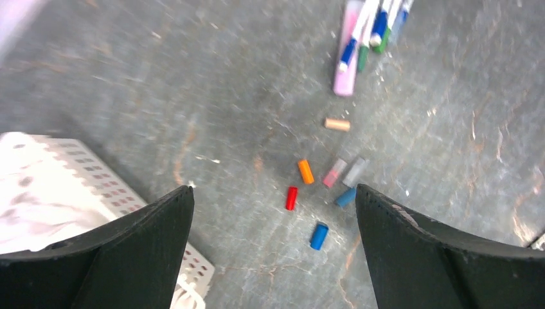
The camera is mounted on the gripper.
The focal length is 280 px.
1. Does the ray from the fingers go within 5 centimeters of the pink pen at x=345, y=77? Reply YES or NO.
NO.
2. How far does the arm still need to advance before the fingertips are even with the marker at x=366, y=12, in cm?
26.1 centimeters.
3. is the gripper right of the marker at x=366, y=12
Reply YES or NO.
NO.
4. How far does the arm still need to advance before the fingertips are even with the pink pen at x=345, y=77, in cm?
20.9 centimeters.
